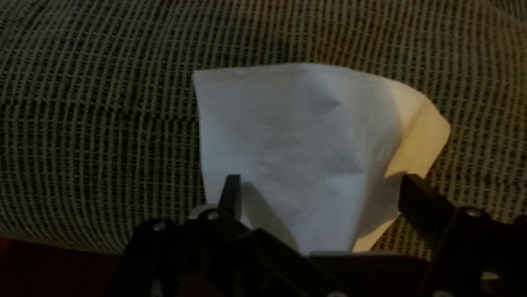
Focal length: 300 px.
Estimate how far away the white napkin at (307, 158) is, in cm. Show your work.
True size ≈ 13.3 cm
Opposite edges: (201, 164), (439, 151)
Size in pixels = sqrt((439 - 201)^2 + (164 - 151)^2) = 238 px
Distance from the camera = focal length * true size / size in pixels = 300 * 13.3 / 238 = 16.8 cm
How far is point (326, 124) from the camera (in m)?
0.153
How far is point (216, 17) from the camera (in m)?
0.185
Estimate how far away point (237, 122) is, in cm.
16.4
